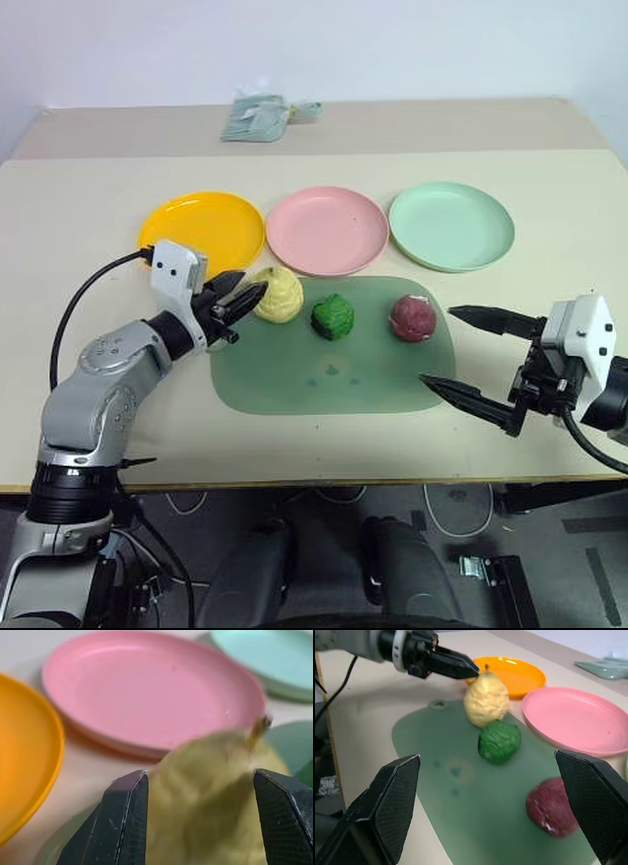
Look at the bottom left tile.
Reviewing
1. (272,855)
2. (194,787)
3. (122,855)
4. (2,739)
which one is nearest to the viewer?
(122,855)

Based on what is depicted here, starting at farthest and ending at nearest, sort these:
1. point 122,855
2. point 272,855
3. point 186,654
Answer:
point 186,654
point 272,855
point 122,855

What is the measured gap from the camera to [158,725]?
257 millimetres

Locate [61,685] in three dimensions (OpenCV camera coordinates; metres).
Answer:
(-0.078, -0.051, 0.261)

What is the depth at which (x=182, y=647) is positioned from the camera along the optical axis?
34.8cm

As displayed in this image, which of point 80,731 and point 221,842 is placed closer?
point 221,842

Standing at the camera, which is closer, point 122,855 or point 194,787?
point 122,855

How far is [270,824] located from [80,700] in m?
0.207

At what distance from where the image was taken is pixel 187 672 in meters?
0.335

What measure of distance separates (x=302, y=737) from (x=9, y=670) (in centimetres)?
27.2

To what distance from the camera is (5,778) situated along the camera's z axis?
189 millimetres

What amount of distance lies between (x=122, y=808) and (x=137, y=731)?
6.86 inches

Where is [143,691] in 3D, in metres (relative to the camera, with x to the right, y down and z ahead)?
(-0.012, -0.052, 0.294)

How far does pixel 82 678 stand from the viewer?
28.6 centimetres

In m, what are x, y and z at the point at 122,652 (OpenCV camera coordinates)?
(-0.036, -0.101, 0.333)

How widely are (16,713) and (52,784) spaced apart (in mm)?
85

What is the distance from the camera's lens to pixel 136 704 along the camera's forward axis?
0.901 ft

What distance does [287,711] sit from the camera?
1.026 feet

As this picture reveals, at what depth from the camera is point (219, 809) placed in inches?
4.20

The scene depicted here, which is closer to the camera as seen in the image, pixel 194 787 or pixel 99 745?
pixel 194 787

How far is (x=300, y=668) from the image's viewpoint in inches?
15.69

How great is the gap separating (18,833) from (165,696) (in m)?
0.178

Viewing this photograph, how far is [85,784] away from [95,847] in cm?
13.8
